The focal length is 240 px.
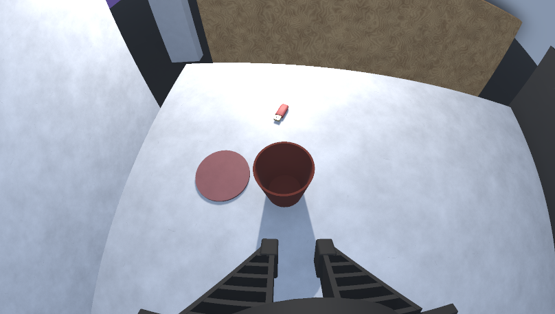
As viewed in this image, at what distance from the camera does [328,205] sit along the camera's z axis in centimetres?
37.4

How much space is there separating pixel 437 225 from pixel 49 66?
83.0 centimetres

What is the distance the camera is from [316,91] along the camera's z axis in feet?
1.667

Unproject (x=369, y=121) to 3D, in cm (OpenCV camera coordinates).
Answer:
(18.8, -7.2, 45.9)

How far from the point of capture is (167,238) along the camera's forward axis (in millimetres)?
353

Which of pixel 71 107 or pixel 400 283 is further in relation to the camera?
pixel 71 107

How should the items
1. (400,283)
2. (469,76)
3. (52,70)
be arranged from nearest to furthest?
(400,283) < (52,70) < (469,76)

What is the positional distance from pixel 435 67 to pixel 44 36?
1.088 m

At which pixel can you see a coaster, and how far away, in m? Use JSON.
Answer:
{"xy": [222, 176], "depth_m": 0.405}

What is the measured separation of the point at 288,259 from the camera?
33.2cm

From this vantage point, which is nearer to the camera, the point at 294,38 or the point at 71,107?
the point at 71,107

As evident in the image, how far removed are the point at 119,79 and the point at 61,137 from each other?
10.00 inches

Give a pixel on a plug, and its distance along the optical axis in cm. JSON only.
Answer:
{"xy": [281, 112], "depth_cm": 46.8}

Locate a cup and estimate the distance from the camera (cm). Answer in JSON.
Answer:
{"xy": [284, 172], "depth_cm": 39.6}

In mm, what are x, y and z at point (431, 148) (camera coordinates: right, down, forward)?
(319, -19, 420)

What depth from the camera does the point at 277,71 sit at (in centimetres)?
55.1

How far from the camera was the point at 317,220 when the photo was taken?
1.186 feet

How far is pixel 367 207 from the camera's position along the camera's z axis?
367 mm

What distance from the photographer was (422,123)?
45.4cm

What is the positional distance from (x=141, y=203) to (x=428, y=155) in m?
0.564
